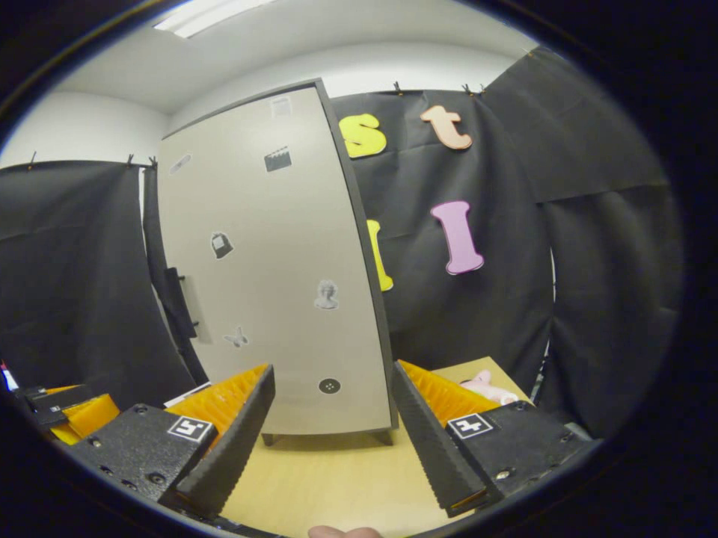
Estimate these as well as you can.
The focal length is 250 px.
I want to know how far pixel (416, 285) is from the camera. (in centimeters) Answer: Approximately 86.9 centimeters
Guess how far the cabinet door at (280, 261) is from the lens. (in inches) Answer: Approximately 13.8 inches
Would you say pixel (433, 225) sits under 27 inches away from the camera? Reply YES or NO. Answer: NO
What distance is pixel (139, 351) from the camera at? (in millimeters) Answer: Approximately 636 millimeters
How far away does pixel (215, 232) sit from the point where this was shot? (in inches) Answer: Approximately 13.4 inches
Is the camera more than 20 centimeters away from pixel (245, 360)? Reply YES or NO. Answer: YES
